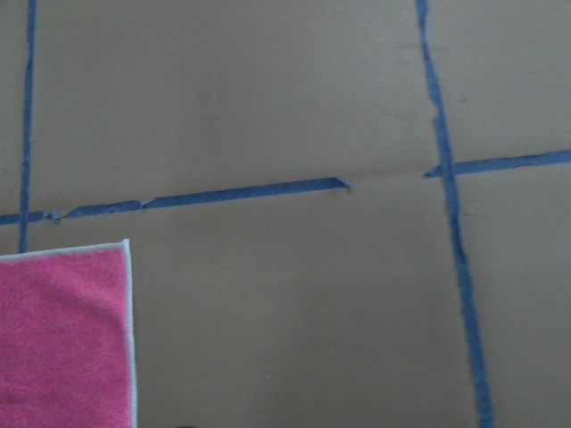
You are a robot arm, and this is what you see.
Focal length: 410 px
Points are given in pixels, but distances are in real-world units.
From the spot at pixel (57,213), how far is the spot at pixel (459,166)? Roughly 371 mm
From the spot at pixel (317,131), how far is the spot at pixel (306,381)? Roughly 209 mm
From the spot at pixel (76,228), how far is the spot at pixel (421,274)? Roughly 317 mm
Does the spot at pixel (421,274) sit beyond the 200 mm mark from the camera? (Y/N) Y
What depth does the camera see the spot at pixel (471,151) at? Roughly 336 mm
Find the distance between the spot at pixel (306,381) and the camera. Roughly 329 mm
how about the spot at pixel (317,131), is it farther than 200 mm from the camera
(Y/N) Y
